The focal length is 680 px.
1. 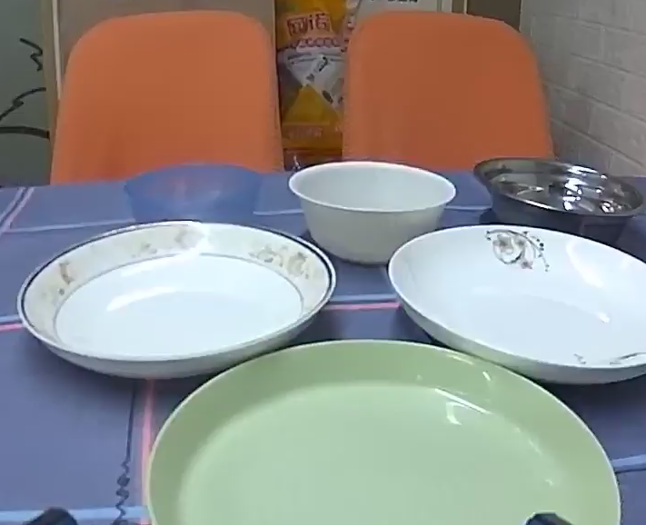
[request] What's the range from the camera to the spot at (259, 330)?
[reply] approximately 36 cm
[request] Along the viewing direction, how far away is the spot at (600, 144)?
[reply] approximately 120 cm
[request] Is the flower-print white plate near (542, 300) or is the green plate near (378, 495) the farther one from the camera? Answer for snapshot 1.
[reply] the flower-print white plate
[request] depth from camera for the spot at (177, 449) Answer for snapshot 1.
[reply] approximately 26 cm
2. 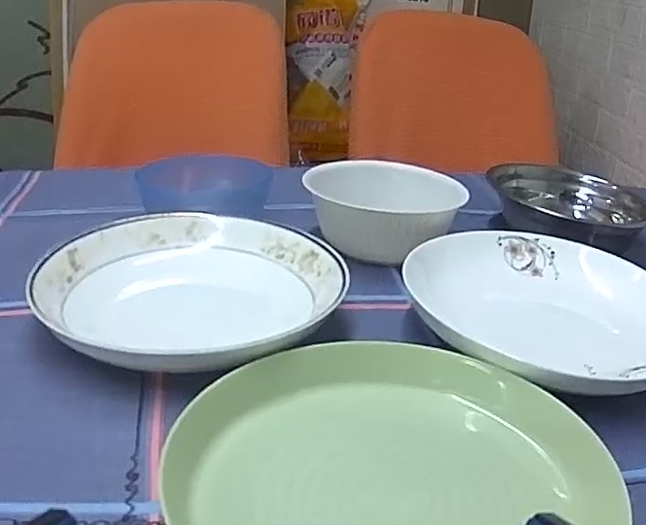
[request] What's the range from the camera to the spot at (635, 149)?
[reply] approximately 109 cm
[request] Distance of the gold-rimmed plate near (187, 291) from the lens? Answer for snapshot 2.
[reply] approximately 40 cm
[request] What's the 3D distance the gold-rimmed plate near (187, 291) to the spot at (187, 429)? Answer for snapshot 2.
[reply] approximately 15 cm
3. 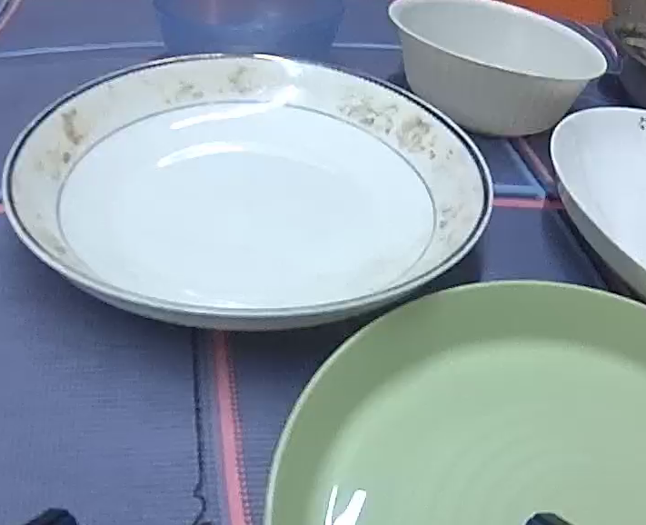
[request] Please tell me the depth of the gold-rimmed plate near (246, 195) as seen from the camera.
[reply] approximately 26 cm
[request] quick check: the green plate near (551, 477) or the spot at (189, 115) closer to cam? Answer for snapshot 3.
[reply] the green plate near (551, 477)
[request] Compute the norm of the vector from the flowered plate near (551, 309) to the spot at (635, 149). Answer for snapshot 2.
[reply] approximately 83 cm
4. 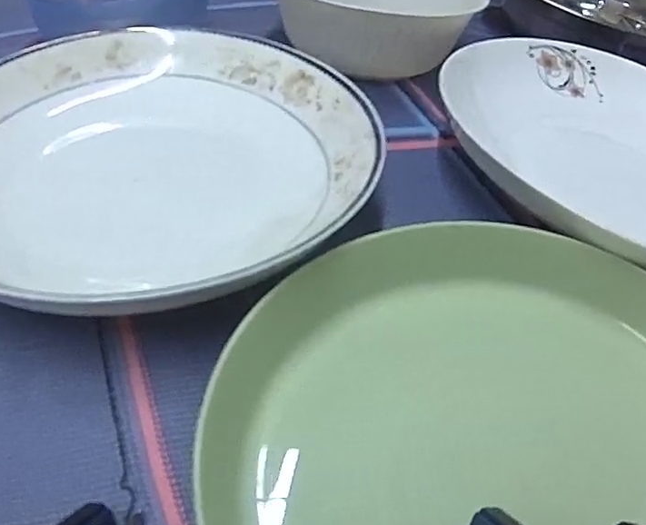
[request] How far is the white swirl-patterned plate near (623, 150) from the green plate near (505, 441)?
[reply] approximately 20 cm
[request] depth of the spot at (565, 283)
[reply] approximately 22 cm
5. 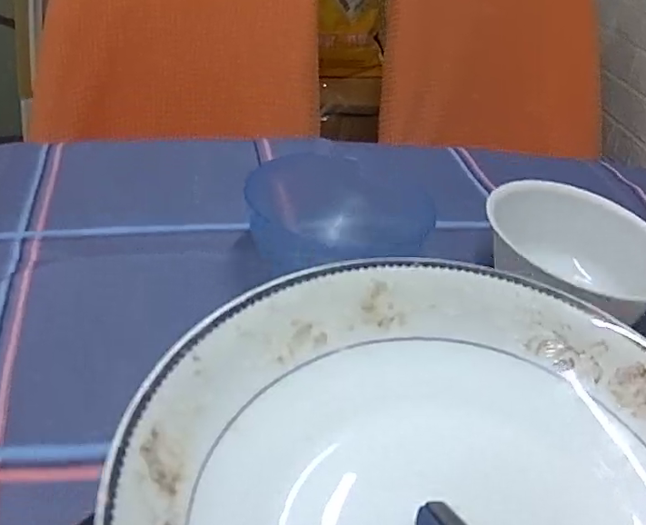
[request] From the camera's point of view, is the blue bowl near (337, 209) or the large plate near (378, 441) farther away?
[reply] the blue bowl
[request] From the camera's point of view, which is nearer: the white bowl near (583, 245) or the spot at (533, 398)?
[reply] the spot at (533, 398)
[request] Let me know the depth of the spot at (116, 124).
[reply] approximately 84 cm
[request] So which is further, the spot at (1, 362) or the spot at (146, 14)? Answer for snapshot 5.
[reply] the spot at (146, 14)
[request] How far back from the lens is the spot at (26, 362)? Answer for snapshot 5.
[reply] approximately 28 cm
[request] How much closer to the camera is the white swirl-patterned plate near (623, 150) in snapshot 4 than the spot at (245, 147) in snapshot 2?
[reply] 70 cm
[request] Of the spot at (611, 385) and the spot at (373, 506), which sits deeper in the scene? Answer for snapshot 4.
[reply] the spot at (611, 385)
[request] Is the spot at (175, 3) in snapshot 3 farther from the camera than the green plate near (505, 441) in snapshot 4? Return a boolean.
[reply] true
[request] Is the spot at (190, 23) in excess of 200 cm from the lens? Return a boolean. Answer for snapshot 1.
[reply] false
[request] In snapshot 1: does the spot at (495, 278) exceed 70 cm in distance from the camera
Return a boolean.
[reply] false
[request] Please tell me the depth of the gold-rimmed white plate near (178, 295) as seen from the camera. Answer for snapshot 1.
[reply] approximately 40 cm
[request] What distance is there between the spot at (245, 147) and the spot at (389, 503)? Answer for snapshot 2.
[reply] approximately 82 cm
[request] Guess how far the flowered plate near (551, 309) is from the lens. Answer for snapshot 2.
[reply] approximately 41 cm
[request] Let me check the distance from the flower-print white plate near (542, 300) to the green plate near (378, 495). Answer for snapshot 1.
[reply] approximately 21 cm
